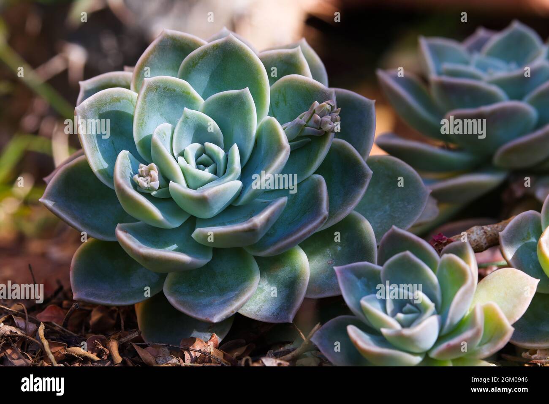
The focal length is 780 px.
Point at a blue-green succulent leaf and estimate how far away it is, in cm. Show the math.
Pixel: (428, 155)
Opposite edges: (375, 143), (477, 165)
Apparent size = √((477 - 375)² + (165 - 143)²) = 104 px
Actual size ≈ 5.2 cm
Distance = focal length · actual size / apparent size = 780 · 5.2 / 104 = 39.0 cm
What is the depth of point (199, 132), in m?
0.31
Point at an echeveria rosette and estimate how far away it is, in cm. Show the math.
Pixel: (211, 189)
Opposite edges: (52, 211), (406, 164)
Apparent size = √((406 - 52)² + (211 - 164)²) = 357 px
Actual size ≈ 13.7 cm
Distance = focal length · actual size / apparent size = 780 · 13.7 / 357 = 29.9 cm
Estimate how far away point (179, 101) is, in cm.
31.0
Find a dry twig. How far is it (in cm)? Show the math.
Pixel: (477, 237)
Opposite edges: (433, 247), (513, 217)
Apparent size = √((513 - 433)² + (247 - 217)²) = 85 px
Actual size ≈ 3.5 cm
Distance = focal length · actual size / apparent size = 780 · 3.5 / 85 = 32.1 cm
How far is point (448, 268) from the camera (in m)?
0.27
